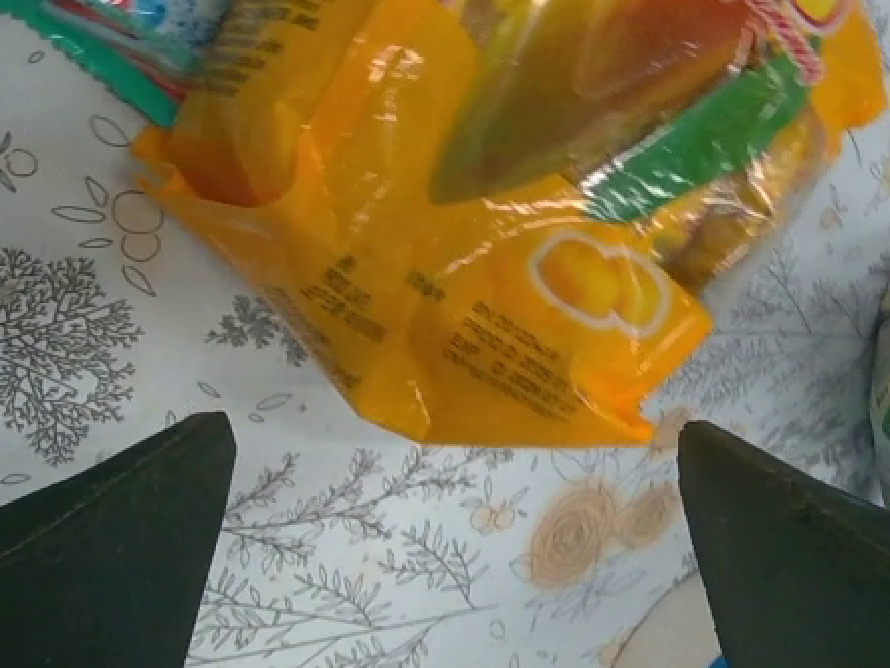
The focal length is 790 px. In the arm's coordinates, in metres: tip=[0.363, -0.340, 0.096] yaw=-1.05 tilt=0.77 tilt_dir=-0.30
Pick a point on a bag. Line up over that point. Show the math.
Bag: pixel (517, 91)
Going straight down, the gripper lands at: (384, 391)
Gap right in the picture ≈ 0.024 m
Gap up in the picture ≈ 0.060 m
Picture right, in the arm's axes = (cos(yaw), sin(yaw)) = (cos(-1.05), sin(-1.05)) = (0.498, -0.867)
Picture up, in the arm's axes = (-sin(yaw), cos(yaw)) = (0.867, 0.498)
Move = gap right * picture right + gap up * picture up = 0.024 * (0.498, -0.867) + 0.060 * (0.867, 0.498) = (0.064, 0.009) m
Target = tip + move = (0.363, -0.340) + (0.064, 0.009) = (0.427, -0.331) m
Length of the move = sqrt(0.064^2 + 0.009^2) = 0.065 m
Lined up before the move (within 0.02 m)? 0.065 >= 0.02, so no
